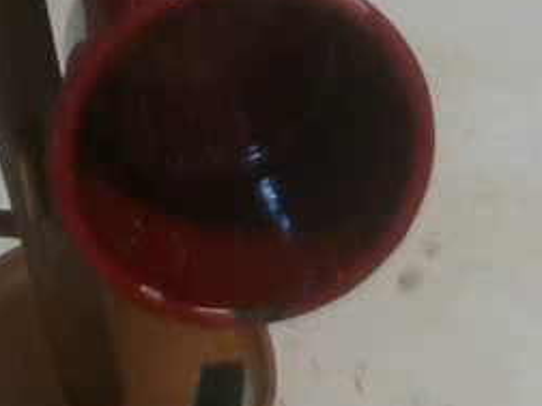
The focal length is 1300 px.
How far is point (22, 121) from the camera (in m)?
0.376
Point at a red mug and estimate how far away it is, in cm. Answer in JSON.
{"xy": [244, 125], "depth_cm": 40.6}
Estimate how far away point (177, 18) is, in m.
0.391
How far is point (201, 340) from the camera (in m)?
0.552
